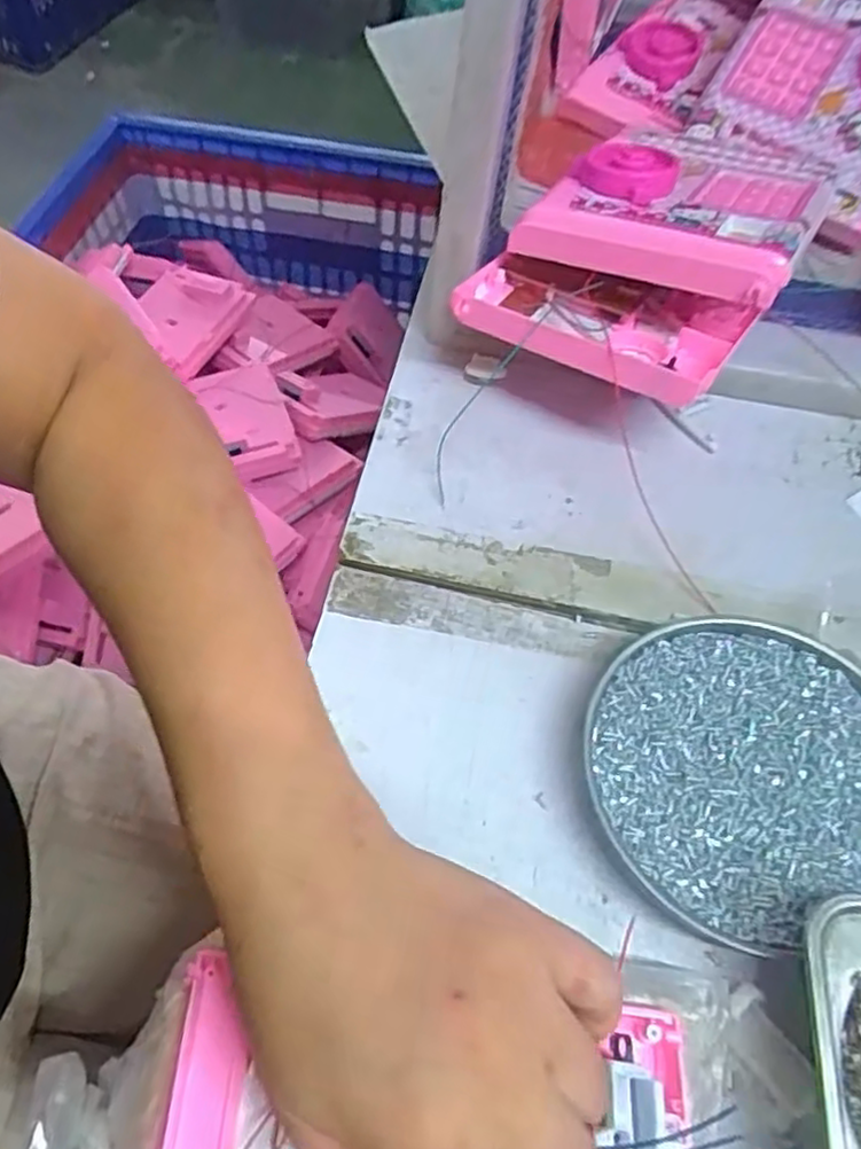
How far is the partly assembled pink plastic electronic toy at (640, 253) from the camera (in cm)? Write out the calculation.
Opposite edges: (451, 311), (829, 182)
Real size ≈ 21.1 cm
Size in the image = √((829 - 451)² + (311 - 182)²) = 399 px
Focal length ≈ 780 px
Distance = focal length × real size / size in the image = 780 × 21.1 / 399 = 41.2 cm
